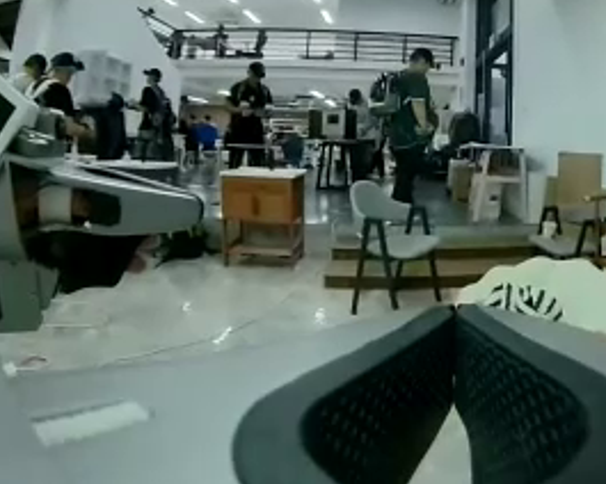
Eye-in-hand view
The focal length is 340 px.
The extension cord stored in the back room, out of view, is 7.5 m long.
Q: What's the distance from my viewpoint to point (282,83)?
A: 5.20 m.
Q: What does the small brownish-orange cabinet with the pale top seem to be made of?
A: Probably wood
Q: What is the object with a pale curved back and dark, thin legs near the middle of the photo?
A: It is a chair.
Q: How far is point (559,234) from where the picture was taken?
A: 1.89 m.
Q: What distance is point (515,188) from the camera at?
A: 2.90 m.
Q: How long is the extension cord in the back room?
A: 7.5 m
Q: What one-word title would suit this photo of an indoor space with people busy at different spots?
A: Workshop
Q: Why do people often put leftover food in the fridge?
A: The cold slows the growth of germs, so the food stays fresh for longer.
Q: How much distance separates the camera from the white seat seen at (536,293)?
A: 1.28 m.
